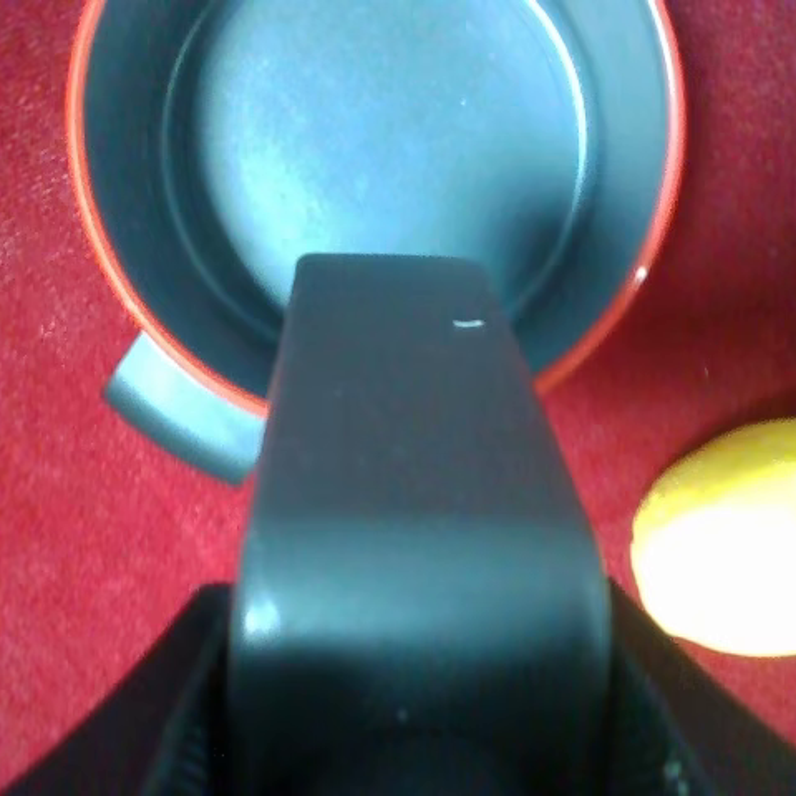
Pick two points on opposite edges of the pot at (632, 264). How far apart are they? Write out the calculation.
Real size ≈ 13.7 cm
Opposite edges: (92, 241), (660, 241)
Size in the image = 660 - 92 = 568 px
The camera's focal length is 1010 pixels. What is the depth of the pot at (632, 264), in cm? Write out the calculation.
Depth = focal length * real size / size in the image = 1010 * 13.7 / 568 = 24.4 cm
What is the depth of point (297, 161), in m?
0.31
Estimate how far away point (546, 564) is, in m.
0.09
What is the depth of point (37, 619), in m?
0.34
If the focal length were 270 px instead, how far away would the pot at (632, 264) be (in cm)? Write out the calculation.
Depth = focal length * real size / size in the image = 270 * 13.7 / 568 = 6.5 cm
